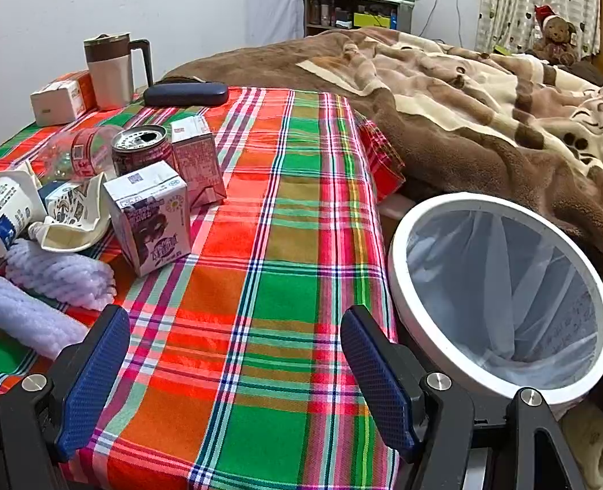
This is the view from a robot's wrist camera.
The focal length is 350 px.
The brown blanket at pixel (526,129) is at a depth of 68 cm.
Of the spot at pixel (196,387) and the white-rimmed trash bin at pixel (500,301), the camera is farther from the white-rimmed trash bin at pixel (500,301).
Between the spot at pixel (399,407) and the spot at pixel (6,303), the one closer to the camera is the spot at pixel (399,407).
Looking at the spot at pixel (444,147) and the purple carton at pixel (149,220), the one further back is the spot at pixel (444,147).
